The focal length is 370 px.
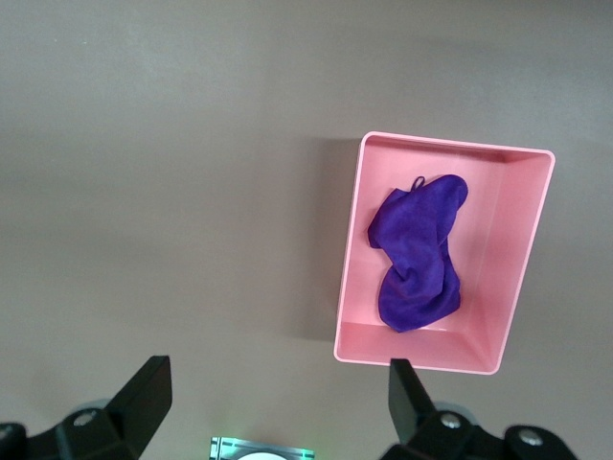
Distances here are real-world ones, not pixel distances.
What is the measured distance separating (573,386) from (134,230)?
2.635ft

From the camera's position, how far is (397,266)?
578 mm

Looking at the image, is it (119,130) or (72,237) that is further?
(72,237)

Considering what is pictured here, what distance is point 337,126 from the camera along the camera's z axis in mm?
546

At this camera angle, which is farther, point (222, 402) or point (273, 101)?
point (222, 402)

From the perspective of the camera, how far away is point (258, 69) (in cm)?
52.6

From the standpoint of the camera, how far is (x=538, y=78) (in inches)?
20.63

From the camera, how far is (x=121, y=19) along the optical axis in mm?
513

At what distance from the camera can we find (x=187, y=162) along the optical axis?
1.840ft

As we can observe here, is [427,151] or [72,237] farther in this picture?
[72,237]

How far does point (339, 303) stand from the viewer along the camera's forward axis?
542 mm

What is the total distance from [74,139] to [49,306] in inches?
11.49

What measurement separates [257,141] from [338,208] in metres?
0.160

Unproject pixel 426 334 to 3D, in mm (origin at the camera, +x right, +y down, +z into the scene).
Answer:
(197, 173, 617)

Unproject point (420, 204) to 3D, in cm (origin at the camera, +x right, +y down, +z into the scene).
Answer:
(16.5, -4.0, 54.9)

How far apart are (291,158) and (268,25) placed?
18.5 centimetres

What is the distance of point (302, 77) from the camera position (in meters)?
0.529

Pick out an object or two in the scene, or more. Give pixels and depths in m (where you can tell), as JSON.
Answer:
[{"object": "pink bin", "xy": [350, 287]}, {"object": "purple cloth", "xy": [417, 254], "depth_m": 0.562}]
